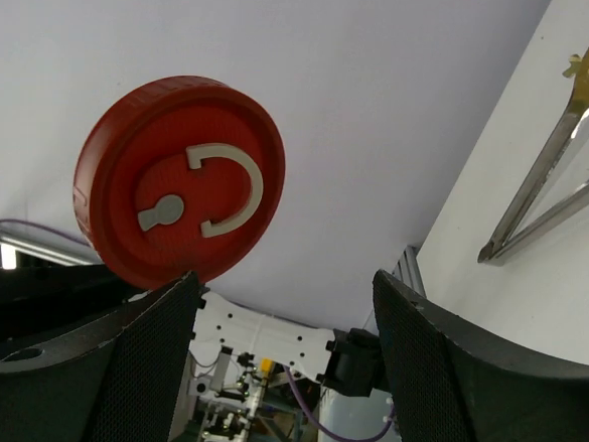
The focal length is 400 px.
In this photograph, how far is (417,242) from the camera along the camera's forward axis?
82.0cm

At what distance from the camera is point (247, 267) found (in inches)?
35.48

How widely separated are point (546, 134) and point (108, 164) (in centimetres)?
47.8

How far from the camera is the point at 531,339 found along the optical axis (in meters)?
0.381

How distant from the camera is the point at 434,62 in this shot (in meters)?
0.654

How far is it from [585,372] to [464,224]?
0.577 metres

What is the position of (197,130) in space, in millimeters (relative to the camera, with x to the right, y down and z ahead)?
(-47, -44, 191)

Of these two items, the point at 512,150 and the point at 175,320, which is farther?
the point at 512,150

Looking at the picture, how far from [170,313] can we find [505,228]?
0.453 meters

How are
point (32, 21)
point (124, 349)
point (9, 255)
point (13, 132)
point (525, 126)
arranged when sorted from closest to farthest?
point (124, 349) → point (525, 126) → point (32, 21) → point (13, 132) → point (9, 255)

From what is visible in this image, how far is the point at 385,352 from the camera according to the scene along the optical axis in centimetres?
13.0

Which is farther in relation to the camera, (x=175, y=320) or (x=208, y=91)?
(x=208, y=91)

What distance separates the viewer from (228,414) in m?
3.232

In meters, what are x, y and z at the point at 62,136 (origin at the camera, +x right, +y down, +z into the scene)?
(-0.471, -0.172, 0.795)

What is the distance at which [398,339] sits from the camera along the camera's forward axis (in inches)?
4.48

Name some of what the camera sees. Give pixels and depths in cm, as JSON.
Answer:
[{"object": "lid", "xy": [177, 193], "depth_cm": 19.9}]

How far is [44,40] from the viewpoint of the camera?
707 mm

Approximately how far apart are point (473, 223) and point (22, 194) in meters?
0.923
